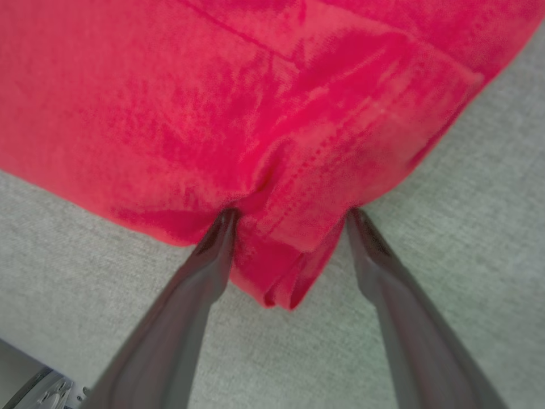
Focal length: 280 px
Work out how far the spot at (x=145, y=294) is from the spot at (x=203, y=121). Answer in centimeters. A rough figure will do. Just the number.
7
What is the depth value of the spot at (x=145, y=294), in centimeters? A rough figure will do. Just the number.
11
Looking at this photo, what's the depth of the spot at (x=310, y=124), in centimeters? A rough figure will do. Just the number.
8
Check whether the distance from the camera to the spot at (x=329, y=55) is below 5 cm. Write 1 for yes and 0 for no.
0
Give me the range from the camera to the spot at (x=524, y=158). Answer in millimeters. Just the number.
72
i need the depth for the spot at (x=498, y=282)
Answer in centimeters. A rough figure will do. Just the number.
8
